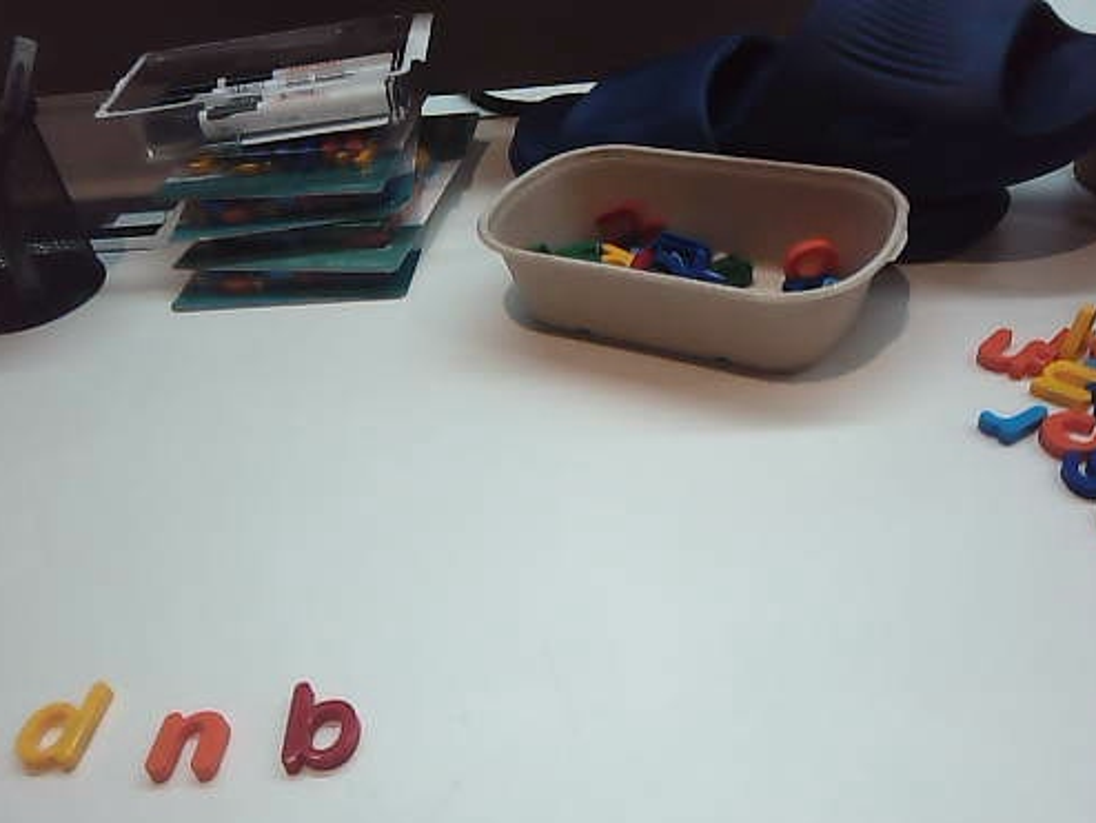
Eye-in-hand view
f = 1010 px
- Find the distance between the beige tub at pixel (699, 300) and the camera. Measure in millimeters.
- 419 mm
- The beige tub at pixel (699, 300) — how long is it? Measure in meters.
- 0.18 m
